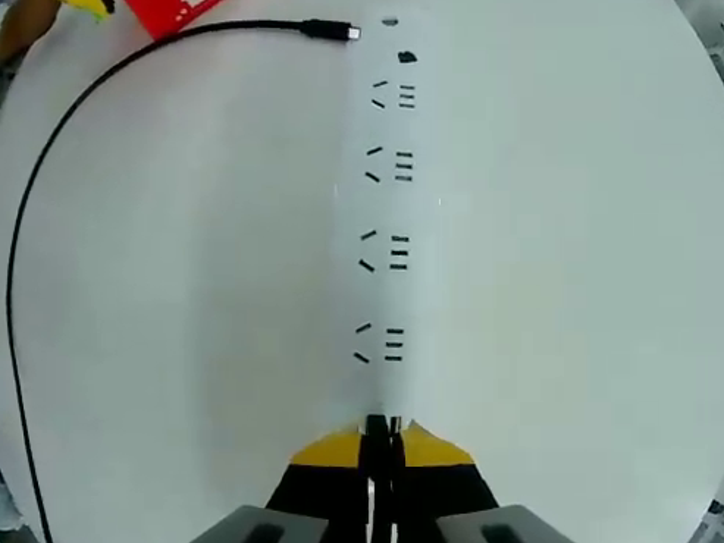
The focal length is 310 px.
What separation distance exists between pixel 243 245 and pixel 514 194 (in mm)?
134

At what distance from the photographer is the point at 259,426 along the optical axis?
134 mm

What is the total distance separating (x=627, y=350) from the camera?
0.446 ft

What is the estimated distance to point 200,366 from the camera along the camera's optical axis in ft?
0.443

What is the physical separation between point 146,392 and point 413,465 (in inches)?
5.90

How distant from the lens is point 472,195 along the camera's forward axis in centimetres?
13.8

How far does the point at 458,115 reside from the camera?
0.460 ft

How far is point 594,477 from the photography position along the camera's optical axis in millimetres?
132

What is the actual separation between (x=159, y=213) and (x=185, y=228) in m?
0.021

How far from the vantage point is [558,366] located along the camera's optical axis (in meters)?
0.135

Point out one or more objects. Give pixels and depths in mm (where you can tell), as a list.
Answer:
- black USB connector (376, 426): 119 mm
- black cable (11, 263)
- white table (611, 276): 138 mm
- white power strip (388, 203): 138 mm

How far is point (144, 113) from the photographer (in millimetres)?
141

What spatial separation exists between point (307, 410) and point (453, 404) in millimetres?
69

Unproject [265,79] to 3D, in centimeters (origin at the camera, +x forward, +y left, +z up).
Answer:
(14.1, 5.4, 10.5)

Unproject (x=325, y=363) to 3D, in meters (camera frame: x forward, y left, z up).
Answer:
(0.135, 0.017, -0.041)
